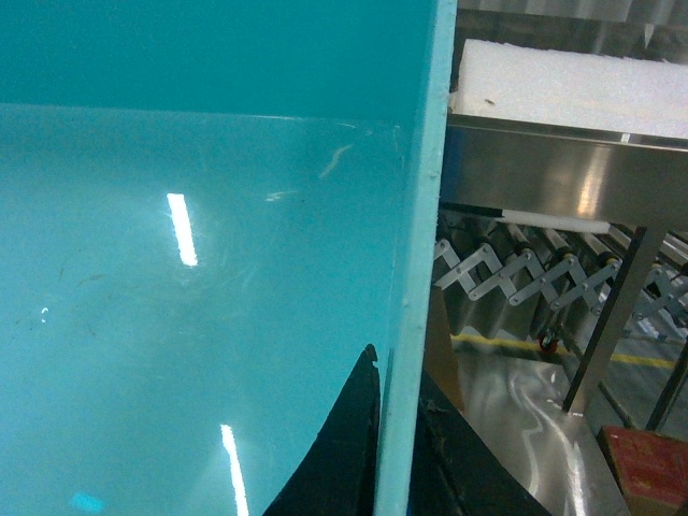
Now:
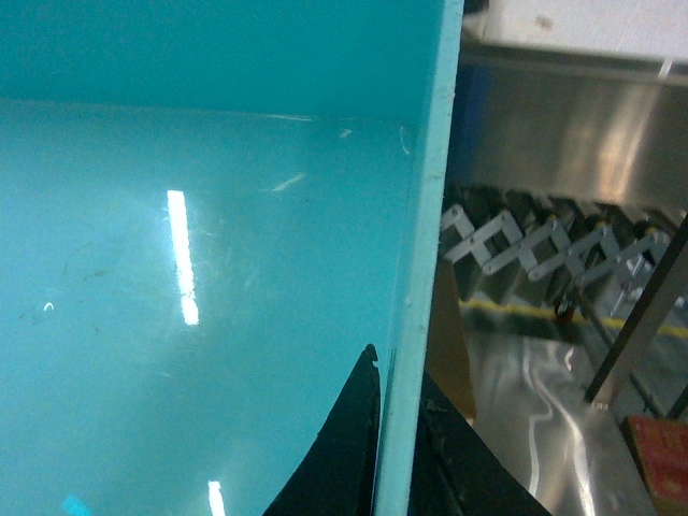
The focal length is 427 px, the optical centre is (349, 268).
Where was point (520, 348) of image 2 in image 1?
[506, 368]
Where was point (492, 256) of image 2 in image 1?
[477, 284]
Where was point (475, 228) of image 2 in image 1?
[461, 260]
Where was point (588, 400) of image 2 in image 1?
[565, 409]
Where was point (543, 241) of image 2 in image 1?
[520, 270]
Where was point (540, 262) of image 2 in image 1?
[519, 289]
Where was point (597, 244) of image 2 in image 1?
[566, 272]
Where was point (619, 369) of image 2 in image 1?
[591, 379]
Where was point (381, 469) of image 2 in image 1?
on the gripper
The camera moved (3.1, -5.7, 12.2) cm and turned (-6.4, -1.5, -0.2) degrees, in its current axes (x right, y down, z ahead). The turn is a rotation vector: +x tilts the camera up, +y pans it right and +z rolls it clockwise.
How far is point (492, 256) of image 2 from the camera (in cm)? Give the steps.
Same point in image 1: (477, 284)
Lens distortion: small
With the camera's turn undone = (477, 284) rotated by (6.4, 1.5, 0.2) degrees = (490, 237)
Disparity in y = 237 - 256 = -19 px
Pixels from centre = 237 - 268 = -31 px
Depth = (focal length * move down - pixels from centre * move ahead) / disparity = (427 * (-5.7) - (-31) * 12.2) / (-19) = (-2433.9 - (-378.2)) / (-19) = -2055.7 / (-19) = 108.2 cm
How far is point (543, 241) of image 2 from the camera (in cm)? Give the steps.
Same point in image 1: (520, 270)
Lens distortion: small
With the camera's turn undone = (520, 270) rotated by (6.4, 1.5, 0.2) degrees = (534, 223)
Disparity in y = 223 - 241 = -18 px
Pixels from centre = 223 - 268 = -45 px
Depth = (focal length * move down - pixels from centre * move ahead) / disparity = (427 * (-5.7) - (-45) * 12.2) / (-18) = (-2433.9 - (-549)) / (-18) = -1884.9 / (-18) = 104.7 cm
